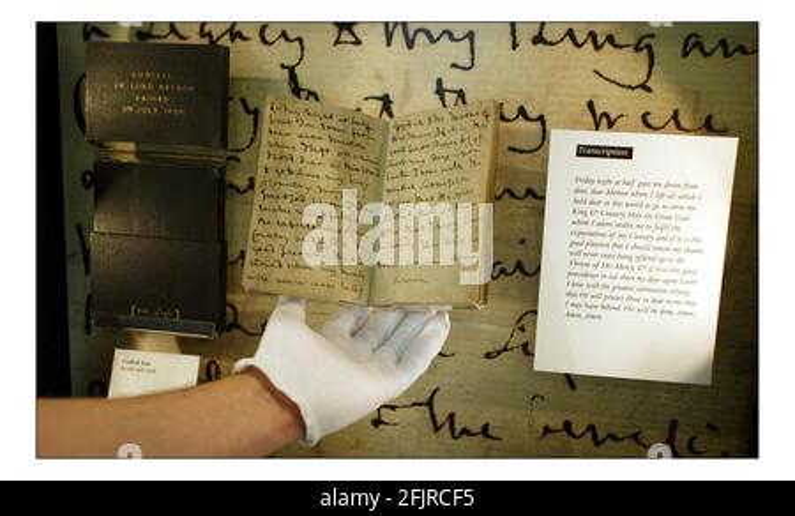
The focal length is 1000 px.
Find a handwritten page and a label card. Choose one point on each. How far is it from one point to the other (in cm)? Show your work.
Handwritten page: pixel (633, 255), depth ≈ 83.7 cm
Label card: pixel (151, 373), depth ≈ 87.3 cm
Offset in the image plane ≈ 42.4 cm
Depth offset = 87.3 - 83.7 = 3.6 cm
Straight-line distance = sqrt(offset in the image plane^2 + depth offset^2) = sqrt(42.4^2 + 3.6^2) = 42.6 cm
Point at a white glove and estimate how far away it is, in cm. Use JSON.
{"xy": [345, 359], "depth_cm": 86.0}
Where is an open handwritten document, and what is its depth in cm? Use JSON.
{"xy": [373, 205], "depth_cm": 84.9}
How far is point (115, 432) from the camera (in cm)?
84.9
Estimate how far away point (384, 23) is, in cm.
84.2
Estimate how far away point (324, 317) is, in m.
0.870
